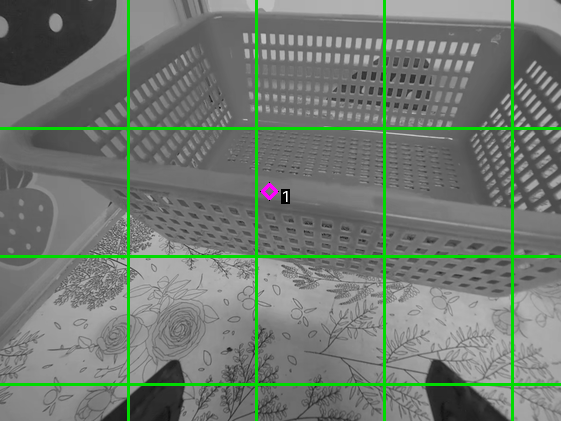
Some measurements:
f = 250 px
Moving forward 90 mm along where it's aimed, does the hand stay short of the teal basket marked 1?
no
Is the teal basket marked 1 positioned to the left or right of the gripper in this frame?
Pretty sure it's left.
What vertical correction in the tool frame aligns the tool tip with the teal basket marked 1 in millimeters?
That's 55 mm up, gripper frame.
